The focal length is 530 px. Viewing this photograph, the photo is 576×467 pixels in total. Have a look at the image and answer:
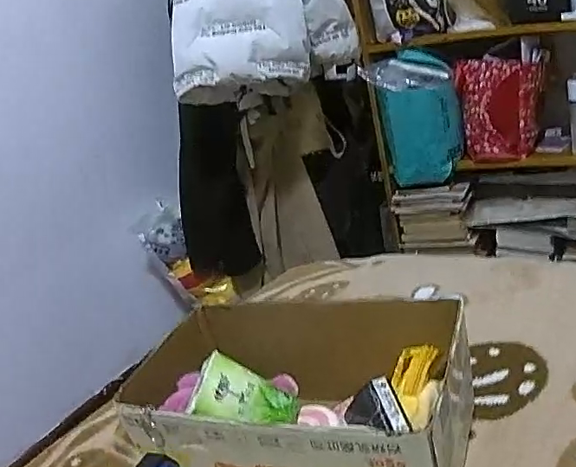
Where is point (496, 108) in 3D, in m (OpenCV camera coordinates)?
(0.477, -0.307, 1.171)

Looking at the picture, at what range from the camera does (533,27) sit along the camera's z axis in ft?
3.481

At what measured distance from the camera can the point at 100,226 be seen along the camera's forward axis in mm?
1385

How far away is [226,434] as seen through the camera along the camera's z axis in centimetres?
32.9

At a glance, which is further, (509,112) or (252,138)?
(252,138)

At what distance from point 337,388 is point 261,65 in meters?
0.779

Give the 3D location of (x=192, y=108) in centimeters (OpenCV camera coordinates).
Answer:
(-24.6, -31.4, 131.0)

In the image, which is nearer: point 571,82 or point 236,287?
point 571,82

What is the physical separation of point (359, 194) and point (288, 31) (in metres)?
0.543

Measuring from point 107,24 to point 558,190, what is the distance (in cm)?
129.0

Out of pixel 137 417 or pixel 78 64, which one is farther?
pixel 78 64

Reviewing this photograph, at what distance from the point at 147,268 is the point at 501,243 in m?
0.968

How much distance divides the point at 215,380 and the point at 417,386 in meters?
0.138

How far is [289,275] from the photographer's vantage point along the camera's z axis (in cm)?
87.1

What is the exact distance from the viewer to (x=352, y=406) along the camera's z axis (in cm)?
34.5

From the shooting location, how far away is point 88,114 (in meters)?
1.348

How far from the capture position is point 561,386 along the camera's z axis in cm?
40.8

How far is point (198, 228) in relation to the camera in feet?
4.463

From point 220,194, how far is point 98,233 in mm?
357

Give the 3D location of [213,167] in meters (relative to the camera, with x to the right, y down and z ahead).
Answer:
(-0.187, -0.164, 1.313)

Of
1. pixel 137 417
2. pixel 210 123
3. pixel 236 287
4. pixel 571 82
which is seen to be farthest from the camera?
pixel 236 287

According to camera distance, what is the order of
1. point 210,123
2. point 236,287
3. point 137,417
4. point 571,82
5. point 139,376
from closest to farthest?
point 137,417 < point 139,376 < point 571,82 < point 210,123 < point 236,287

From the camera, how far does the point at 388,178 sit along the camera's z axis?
136.4 centimetres
